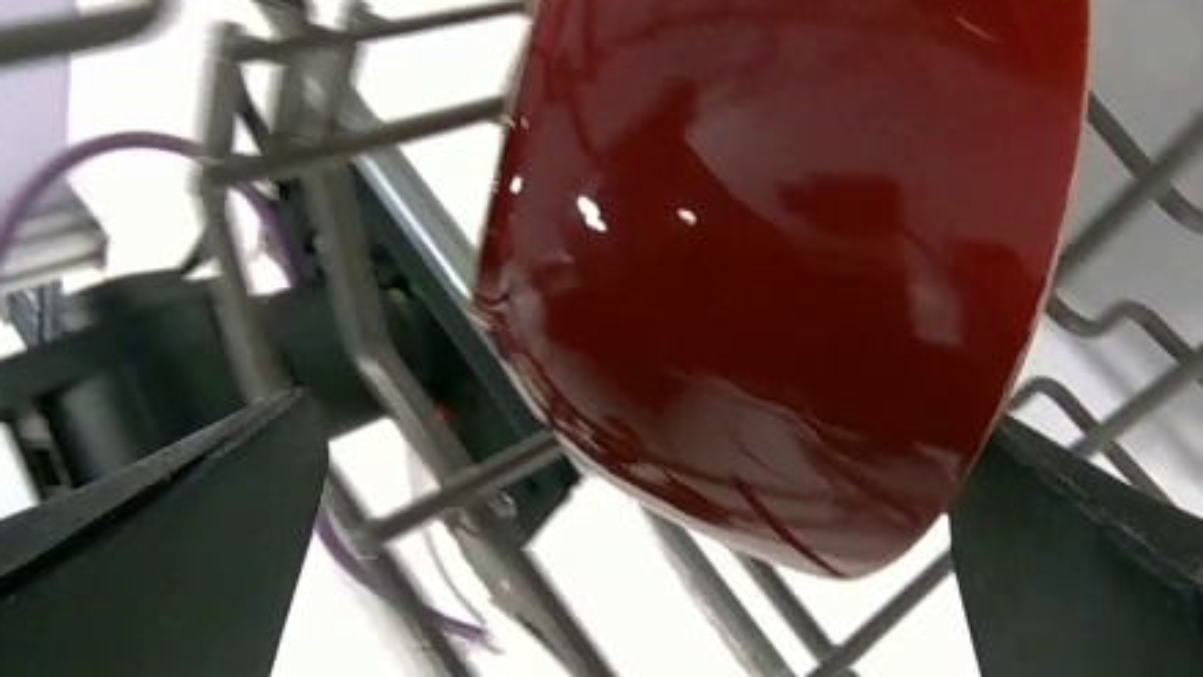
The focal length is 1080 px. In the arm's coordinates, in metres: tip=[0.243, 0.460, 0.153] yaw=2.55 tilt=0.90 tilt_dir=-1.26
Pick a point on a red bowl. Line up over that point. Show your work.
Red bowl: pixel (790, 152)
Spot straight below the gripper: (1065, 210)
Offset right in the picture ~ 0.036 m, ignoring height (the point only appears left of the landing spot because of the viewpoint)
Offset up in the picture ~ 0.046 m
Picture right, in the arm's axes = (cos(yaw), sin(yaw)) = (cos(2.55), sin(2.55)) = (-0.830, 0.558)
Picture up, in the arm's axes = (-sin(yaw), cos(yaw)) = (-0.558, -0.830)
Move = offset right * picture right + offset up * picture up = 0.036 * (-0.830, 0.558) + 0.046 * (-0.558, -0.830) = (-0.056, -0.018) m
New position = tip + move = (0.243, 0.460) + (-0.056, -0.018) = (0.187, 0.442) m
Length of the move = sqrt((-0.056)**2 + (-0.018)**2) = 0.059 m
Lined up to begin with (within 0.02 m)? 0.059 >= 0.02, so no
